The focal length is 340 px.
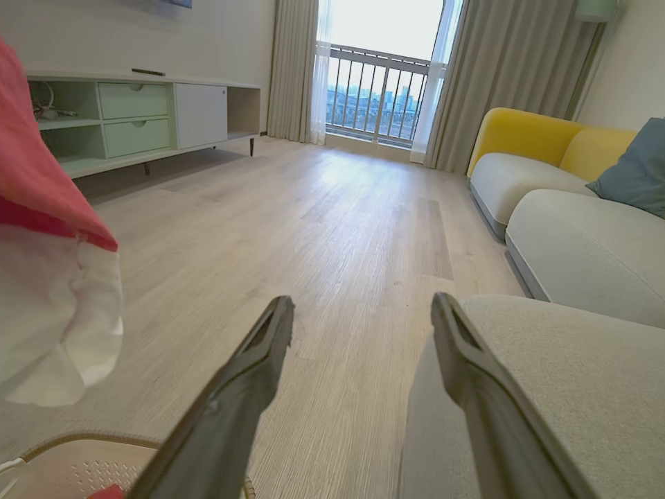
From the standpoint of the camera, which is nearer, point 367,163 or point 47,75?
point 47,75

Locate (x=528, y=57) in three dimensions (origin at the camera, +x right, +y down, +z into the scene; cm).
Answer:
(185.7, -182.4, 310.1)

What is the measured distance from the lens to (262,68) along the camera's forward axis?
10.961 ft

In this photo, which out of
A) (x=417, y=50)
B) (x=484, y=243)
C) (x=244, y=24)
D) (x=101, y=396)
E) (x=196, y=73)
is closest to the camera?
(x=101, y=396)

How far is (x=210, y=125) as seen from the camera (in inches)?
81.27

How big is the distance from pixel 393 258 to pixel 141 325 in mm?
912

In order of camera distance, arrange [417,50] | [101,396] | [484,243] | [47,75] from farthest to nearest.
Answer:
[417,50] → [484,243] → [47,75] → [101,396]

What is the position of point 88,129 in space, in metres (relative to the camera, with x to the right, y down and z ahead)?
(-0.964, -0.475, 1.407)

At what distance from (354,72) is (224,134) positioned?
78.51 inches

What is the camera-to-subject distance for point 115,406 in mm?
664

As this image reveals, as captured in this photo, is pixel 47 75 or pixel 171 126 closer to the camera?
pixel 47 75

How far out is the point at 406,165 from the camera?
341.4 cm

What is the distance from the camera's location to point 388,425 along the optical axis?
69.1 cm

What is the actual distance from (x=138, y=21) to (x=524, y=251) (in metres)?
2.218

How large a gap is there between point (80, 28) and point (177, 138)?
0.587 meters

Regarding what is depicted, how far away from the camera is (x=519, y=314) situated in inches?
17.62

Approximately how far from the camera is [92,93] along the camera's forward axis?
4.378 feet

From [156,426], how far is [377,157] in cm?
341.7

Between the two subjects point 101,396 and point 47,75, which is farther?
point 47,75

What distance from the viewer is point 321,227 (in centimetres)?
161.7

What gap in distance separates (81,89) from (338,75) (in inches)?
109.83

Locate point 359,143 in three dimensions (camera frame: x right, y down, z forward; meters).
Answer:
(0.301, -1.164, 3.760)

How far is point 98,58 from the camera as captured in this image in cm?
167.8
